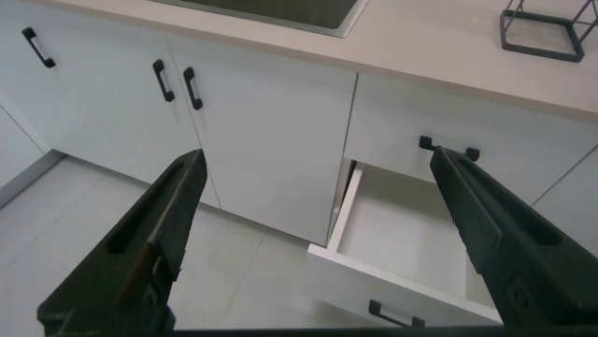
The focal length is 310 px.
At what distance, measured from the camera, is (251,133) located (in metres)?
0.74

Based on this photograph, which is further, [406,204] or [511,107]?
[406,204]

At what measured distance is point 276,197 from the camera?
0.92m

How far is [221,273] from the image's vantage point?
1.07 metres

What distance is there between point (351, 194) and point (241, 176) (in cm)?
36.4

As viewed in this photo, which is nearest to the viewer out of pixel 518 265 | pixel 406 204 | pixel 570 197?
pixel 518 265

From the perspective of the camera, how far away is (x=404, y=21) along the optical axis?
0.60 metres

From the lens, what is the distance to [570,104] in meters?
0.44

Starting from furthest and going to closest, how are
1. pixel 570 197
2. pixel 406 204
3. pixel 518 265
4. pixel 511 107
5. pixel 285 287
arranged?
pixel 285 287 > pixel 406 204 > pixel 570 197 > pixel 511 107 > pixel 518 265

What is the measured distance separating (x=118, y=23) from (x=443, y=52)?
64.8 centimetres

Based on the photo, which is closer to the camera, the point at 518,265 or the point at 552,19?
the point at 518,265

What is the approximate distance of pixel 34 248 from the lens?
3.678 ft

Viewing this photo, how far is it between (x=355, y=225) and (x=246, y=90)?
16.54 inches

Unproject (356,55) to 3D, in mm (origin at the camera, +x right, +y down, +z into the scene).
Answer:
(104, -193, 514)

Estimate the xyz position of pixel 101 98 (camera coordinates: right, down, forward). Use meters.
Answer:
(-0.549, -0.204, 0.870)

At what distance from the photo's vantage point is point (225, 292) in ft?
3.38

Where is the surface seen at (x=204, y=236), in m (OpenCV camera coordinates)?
(-0.340, 0.246, 1.153)

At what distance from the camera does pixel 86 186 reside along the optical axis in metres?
1.29

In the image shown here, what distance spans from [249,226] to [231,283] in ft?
0.73

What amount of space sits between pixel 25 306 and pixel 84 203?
39.4cm

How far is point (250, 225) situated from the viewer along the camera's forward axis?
1.18m

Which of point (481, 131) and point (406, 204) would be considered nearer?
point (481, 131)

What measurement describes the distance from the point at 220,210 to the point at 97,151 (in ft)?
1.63
